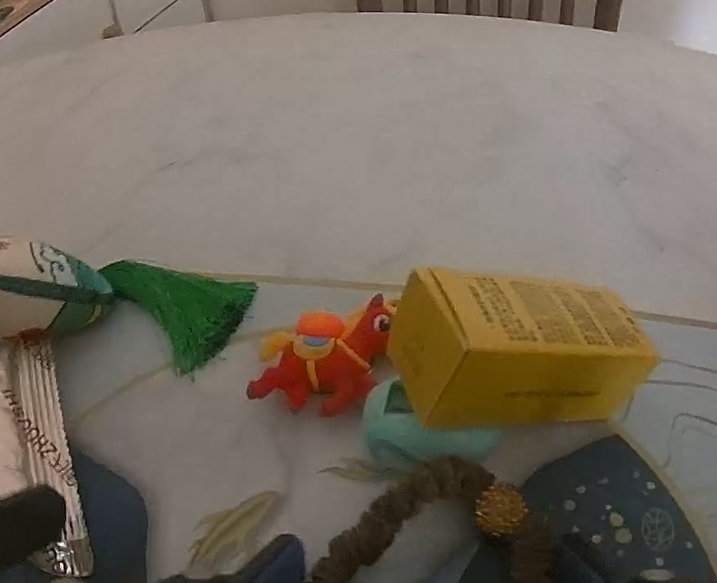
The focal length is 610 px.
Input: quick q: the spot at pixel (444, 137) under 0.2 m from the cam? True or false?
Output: False.
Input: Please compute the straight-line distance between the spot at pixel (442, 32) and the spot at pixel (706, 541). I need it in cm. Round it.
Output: That's roughly 37 cm.
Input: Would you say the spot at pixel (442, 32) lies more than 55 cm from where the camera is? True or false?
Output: False.
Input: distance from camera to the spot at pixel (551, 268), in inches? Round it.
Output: The camera is 9 in from the spot at pixel (551, 268).
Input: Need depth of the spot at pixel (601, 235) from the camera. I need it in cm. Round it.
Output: About 24 cm from the camera.
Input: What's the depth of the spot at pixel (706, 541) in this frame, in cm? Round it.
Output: It's roughly 15 cm from the lens.
